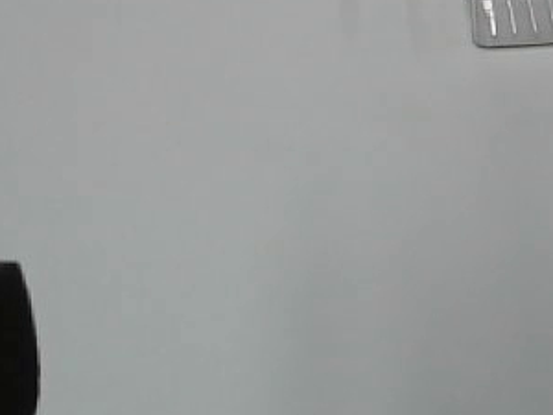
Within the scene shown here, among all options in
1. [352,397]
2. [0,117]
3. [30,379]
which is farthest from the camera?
[0,117]

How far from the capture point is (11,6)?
0.514 meters

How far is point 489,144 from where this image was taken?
42.6 cm

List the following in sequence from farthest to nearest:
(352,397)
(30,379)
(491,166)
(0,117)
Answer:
1. (0,117)
2. (491,166)
3. (352,397)
4. (30,379)

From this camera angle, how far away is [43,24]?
503 mm

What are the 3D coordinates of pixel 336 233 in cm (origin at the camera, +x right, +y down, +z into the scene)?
(2.7, 1.2, 41.1)

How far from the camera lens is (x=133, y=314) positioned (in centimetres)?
40.4

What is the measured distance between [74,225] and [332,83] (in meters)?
0.138

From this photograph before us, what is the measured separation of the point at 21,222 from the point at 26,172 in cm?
2.7

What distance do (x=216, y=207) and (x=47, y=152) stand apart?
91 millimetres

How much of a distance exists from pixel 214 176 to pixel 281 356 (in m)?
0.096

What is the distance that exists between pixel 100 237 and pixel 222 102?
0.088 m

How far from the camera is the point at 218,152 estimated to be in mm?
444

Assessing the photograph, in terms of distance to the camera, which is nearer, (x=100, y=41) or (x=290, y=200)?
(x=290, y=200)

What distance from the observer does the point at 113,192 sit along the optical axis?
438 mm

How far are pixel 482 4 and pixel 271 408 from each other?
0.220 m

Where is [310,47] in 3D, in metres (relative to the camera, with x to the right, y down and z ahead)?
(0.017, -0.084, 0.473)

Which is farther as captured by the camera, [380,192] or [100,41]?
[100,41]

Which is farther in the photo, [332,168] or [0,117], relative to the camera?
[0,117]

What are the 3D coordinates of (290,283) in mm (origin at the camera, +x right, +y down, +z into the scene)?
(6, 32, 401)

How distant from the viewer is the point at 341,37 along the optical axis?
0.474m

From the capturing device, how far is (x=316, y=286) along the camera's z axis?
1.307 ft

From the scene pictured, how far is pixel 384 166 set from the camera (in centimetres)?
42.7
